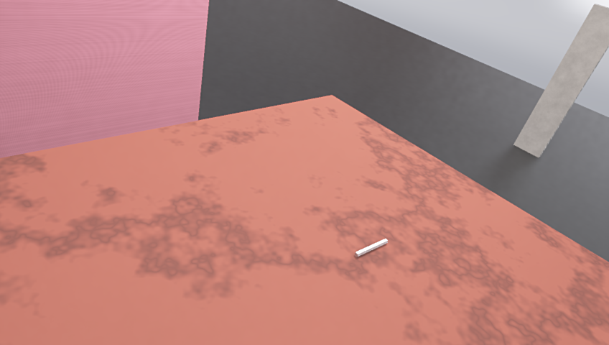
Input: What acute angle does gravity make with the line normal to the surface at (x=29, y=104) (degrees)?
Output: 90°
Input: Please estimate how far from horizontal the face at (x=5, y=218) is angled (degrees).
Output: 0°
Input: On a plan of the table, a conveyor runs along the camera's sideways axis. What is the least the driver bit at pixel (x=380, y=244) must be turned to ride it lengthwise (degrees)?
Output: 38°
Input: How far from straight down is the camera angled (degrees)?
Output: 57°
